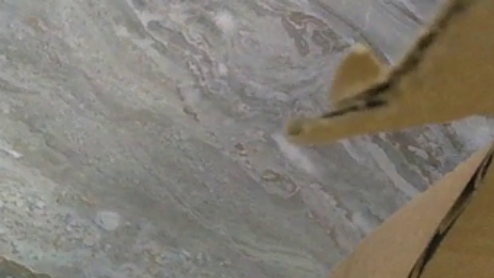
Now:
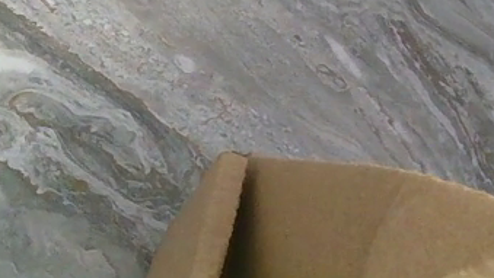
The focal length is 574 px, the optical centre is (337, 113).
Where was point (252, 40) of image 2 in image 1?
[186, 166]
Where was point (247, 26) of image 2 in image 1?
[179, 152]
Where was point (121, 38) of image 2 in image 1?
[36, 212]
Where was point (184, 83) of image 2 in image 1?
[107, 244]
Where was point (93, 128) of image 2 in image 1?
out of view
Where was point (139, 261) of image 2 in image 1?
out of view
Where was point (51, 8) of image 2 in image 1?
out of view
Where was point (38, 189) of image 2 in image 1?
out of view
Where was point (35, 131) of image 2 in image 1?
out of view
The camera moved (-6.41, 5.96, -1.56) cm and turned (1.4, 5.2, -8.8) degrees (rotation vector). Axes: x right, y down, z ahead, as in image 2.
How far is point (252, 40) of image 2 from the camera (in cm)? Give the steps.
In image 1: (186, 166)
Lens distortion: small
Without the rotation = (186, 166) rotated by (-1.4, -5.2, 8.8) degrees = (121, 153)
Disparity in x = 121 − 252 = -131 px
Pixels from centre = 121 − 337 = -216 px
Depth = (focal length × move right − pixels from centre × move ahead) ÷ disparity = (574 × (-6.41) − (-216) × (-1.56)) ÷ (-131) = (-3679.34 − 336.96) ÷ (-131) = -4016.3 ÷ (-131) = 30.7 cm
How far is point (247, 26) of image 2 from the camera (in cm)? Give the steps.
In image 1: (179, 152)
Lens distortion: small
Without the rotation = (179, 152) rotated by (-1.4, -5.2, 8.8) degrees = (116, 138)
Disparity in x = 116 − 247 = -131 px
Pixels from centre = 116 − 337 = -221 px
Depth = (focal length × move right − pixels from centre × move ahead) ÷ disparity = (574 × (-6.41) − (-221) × (-1.56)) ÷ (-131) = (-3679.34 − 344.76) ÷ (-131) = -4024.1 ÷ (-131) = 30.7 cm
